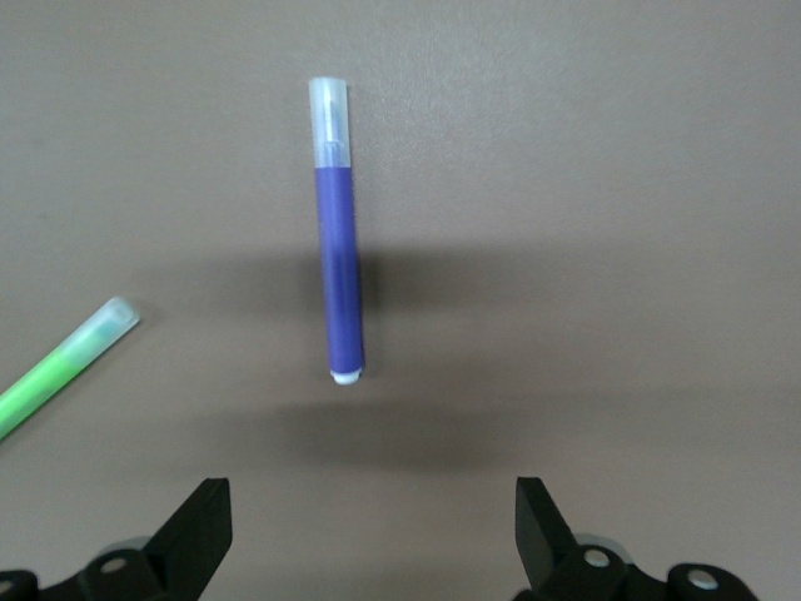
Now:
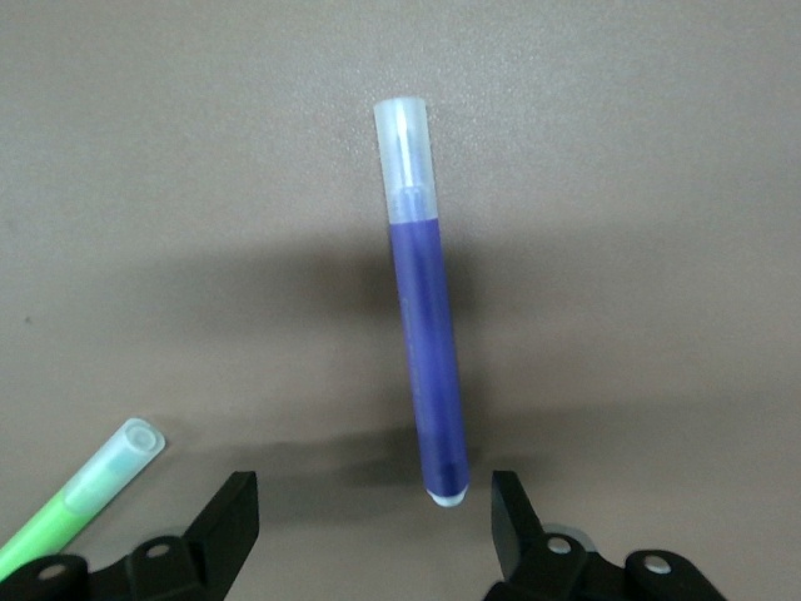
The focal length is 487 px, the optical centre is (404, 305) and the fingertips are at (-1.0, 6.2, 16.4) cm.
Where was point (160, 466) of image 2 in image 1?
[135, 335]
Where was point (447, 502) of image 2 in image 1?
[343, 378]
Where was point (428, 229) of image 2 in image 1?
[341, 174]
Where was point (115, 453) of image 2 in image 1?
[102, 321]
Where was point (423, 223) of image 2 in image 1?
[337, 169]
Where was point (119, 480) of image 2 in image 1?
[103, 342]
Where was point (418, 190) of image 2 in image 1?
[335, 145]
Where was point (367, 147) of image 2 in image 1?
[303, 110]
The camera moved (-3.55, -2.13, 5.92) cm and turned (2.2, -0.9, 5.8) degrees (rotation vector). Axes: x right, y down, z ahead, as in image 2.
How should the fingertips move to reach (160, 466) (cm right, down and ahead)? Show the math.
Same point in image 1: (135, 335)
Lens distortion: small
Corrected for the turn = (135, 335) rotated by (-2.2, 0.9, -5.8) degrees = (149, 380)
Parallax in y = 380 - 466 = -86 px
Pixels from centre = 380 - 305 = 75 px
Depth = (focal length * move down - pixels from centre * move ahead) / parallax = (487 * (-2.13) - 75 * 5.92) / (-86) = (-1037.31 - 444) / (-86) = -1481.31 / (-86) = 17.2 cm
Right of the camera = (x - centre x) * depth / focal length = (160 - 404) * 17.2 / 487 = -8.6 cm
Down from the camera = (y - centre y) * depth / focal length = (466 - 305) * 17.2 / 487 = 5.7 cm
Offset = (right, down, depth) - fingertips = (-8.6, 5.7, 17.2) - (-1.0, 6.2, 16.4) = (-7.6, -0.5, 0.8) cm
Between the fingers? no
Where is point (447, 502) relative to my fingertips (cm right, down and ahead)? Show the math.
Same point in image 1: (343, 378)
Lens distortion: small
Corrected for the turn = (343, 378) rotated by (-2.2, 0.9, -5.8) degrees = (359, 403)
Parallax in y = 403 - 502 = -99 px
Pixels from centre = 403 - 305 = 98 px
Depth = (focal length * move down - pixels from centre * move ahead) / parallax = (487 * (-2.13) - 98 * 5.92) / (-99) = (-1037.31 - 580.16) / (-99) = -1617.47 / (-99) = 16.3 cm
Right of the camera = (x - centre x) * depth / focal length = (447 - 404) * 16.3 / 487 = 1.4 cm
Down from the camera = (y - centre y) * depth / focal length = (502 - 305) * 16.3 / 487 = 6.6 cm
Offset = (right, down, depth) - fingertips = (1.4, 6.6, 16.3) - (-1.0, 6.2, 16.4) = (2.4, 0.4, -0.1) cm
Between the fingers? maybe
